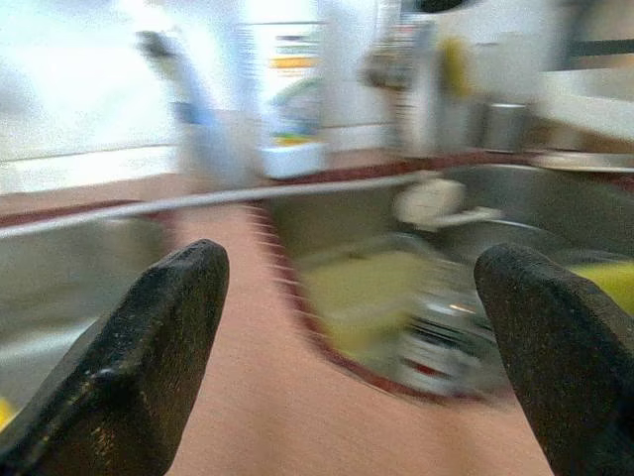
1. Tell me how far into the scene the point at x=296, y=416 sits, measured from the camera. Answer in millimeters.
about 188mm
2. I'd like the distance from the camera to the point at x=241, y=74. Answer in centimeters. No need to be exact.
about 42cm
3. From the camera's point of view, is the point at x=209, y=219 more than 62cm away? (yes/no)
no
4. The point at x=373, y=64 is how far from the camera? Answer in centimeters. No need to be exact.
about 51cm
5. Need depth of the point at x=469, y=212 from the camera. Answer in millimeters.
about 535mm
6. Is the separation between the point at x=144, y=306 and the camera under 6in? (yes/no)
yes
